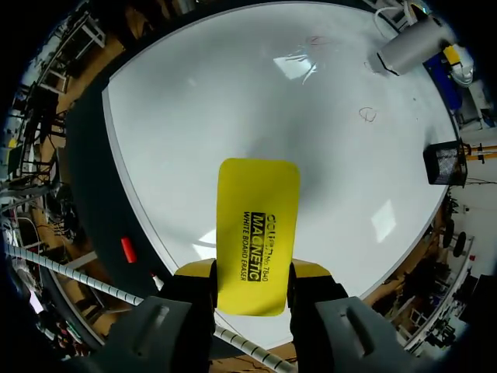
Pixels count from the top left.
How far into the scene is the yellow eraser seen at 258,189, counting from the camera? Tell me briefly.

The camera sees the yellow eraser seen at 258,189 at a depth of 8.9cm.

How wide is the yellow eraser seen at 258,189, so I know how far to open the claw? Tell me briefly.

Measured across, the yellow eraser seen at 258,189 comes to 4.3cm.

